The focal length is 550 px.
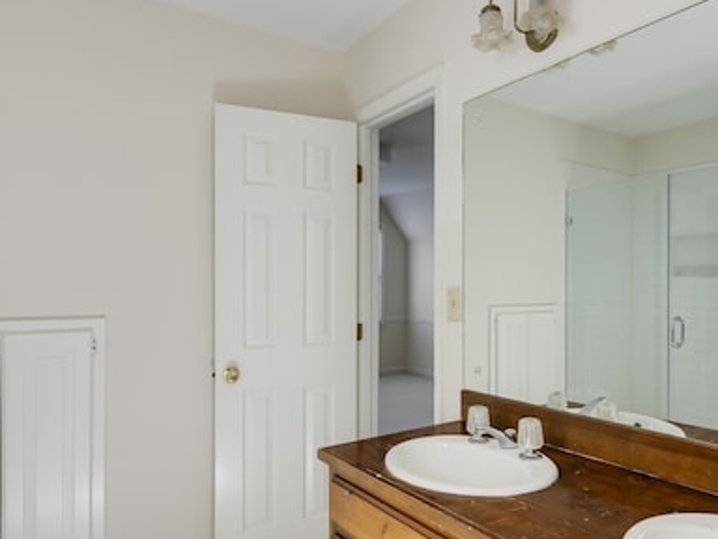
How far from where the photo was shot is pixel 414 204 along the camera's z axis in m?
7.07

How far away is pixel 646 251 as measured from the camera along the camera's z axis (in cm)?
128

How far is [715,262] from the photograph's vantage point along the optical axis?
1.12 meters

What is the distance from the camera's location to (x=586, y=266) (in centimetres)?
146

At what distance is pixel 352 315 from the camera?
2.49 m

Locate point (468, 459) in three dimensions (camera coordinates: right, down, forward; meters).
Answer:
(0.30, 0.52, 1.45)

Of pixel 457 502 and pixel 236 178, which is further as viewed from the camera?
pixel 236 178

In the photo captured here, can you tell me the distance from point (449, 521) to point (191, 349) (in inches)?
61.2

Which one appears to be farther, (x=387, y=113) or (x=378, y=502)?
(x=387, y=113)

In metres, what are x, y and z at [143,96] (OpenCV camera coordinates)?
(-0.80, -0.66, 2.27)

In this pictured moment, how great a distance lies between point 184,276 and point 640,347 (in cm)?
174

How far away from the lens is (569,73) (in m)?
1.46

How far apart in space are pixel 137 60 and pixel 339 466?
174 centimetres

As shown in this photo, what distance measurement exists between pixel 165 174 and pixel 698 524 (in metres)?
2.12

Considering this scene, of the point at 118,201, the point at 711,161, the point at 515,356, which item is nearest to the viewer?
the point at 711,161

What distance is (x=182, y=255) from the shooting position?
2.32m

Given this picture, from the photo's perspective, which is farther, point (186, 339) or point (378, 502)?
point (186, 339)

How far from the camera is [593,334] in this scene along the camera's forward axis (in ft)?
4.74

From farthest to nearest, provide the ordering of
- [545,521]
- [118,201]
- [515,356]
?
[118,201] > [515,356] > [545,521]

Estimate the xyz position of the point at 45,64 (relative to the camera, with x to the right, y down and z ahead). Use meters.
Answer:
(-1.07, -0.71, 2.13)

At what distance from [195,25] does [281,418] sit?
1.64 metres

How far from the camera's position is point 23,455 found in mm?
2043

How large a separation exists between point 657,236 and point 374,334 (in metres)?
1.54
